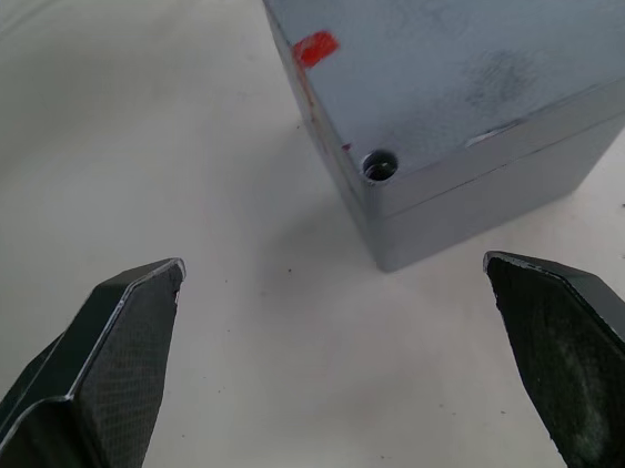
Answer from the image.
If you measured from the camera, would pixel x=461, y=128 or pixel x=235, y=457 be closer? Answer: pixel x=461, y=128
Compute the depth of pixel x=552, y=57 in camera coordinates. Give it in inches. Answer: ~3.8 in
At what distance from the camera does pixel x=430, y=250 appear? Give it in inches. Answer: ~5.3 in
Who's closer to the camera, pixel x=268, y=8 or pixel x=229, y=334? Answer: pixel x=268, y=8
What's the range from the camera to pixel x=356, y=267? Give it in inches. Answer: ~5.7 in
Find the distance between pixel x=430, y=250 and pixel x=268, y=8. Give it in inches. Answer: ~3.3 in
